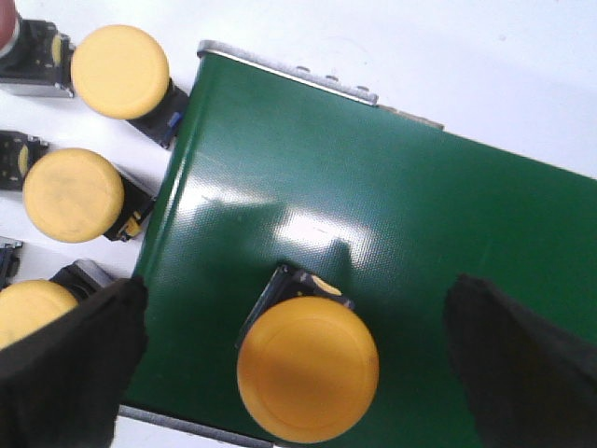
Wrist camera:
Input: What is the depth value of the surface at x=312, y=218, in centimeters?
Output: 19.9
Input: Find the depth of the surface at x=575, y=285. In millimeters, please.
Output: 209
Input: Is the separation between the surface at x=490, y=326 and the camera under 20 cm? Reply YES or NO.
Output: YES
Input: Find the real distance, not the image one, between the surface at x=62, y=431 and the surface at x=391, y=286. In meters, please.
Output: 0.148
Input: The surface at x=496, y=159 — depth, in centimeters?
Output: 20.7
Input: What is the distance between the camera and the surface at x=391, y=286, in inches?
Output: 7.9
